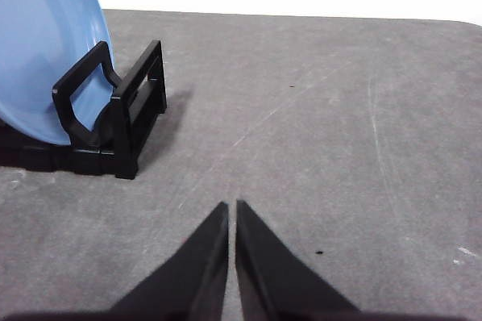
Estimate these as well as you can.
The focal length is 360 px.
> Quick one: gripper-relative move to the blue plate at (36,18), all three components?
a) left 171 mm, then up 45 mm, then forward 230 mm
b) right 171 mm, then down 45 mm, then forward 230 mm
c) left 171 mm, then down 45 mm, then forward 230 mm
d) right 171 mm, then up 45 mm, then forward 230 mm
a
